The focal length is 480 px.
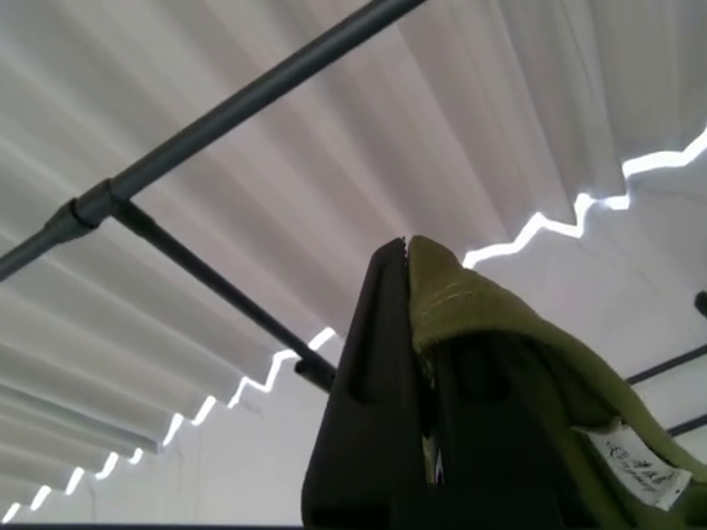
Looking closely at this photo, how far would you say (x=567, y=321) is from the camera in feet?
4.376

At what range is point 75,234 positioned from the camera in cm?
51.4

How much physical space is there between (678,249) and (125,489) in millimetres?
2101

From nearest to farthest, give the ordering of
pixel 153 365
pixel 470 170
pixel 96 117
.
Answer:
pixel 96 117, pixel 470 170, pixel 153 365

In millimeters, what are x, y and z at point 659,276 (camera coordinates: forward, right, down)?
(1267, 843, 30)

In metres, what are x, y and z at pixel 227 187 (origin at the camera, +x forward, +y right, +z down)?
(1.244, -0.321, -0.201)

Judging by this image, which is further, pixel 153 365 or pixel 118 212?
pixel 153 365

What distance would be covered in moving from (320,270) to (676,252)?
3.370 feet

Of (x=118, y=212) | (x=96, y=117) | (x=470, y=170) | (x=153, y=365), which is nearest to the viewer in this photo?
(x=118, y=212)

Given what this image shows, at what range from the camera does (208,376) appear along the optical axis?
5.753 feet

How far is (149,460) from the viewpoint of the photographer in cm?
189.6

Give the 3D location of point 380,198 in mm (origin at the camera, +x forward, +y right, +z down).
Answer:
(1359, 83, -192)

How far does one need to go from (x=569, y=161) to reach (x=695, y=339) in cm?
57.6

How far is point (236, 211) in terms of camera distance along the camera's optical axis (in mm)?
1298

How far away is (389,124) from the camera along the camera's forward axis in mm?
1203

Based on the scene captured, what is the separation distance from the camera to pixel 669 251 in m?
1.291

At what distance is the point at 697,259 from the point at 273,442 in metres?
1.407

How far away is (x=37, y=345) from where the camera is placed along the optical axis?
4.866 feet

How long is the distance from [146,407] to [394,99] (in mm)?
1421

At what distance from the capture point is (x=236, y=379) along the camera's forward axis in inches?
71.02

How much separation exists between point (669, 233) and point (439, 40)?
862 millimetres

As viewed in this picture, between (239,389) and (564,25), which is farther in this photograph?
(239,389)

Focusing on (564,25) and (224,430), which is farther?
(224,430)
